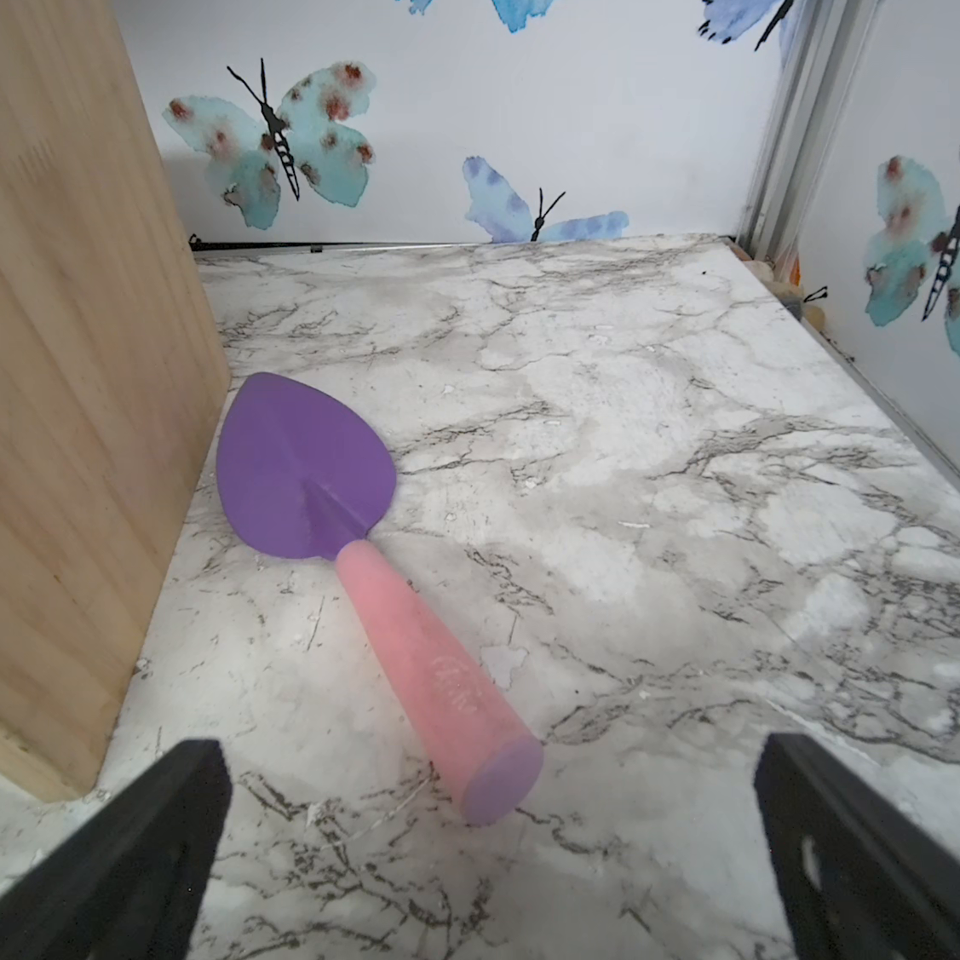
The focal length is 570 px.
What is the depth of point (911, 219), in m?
0.353
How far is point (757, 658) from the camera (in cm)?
20.1
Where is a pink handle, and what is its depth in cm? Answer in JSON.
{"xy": [485, 752], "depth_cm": 14.1}
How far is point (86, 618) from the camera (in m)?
0.171
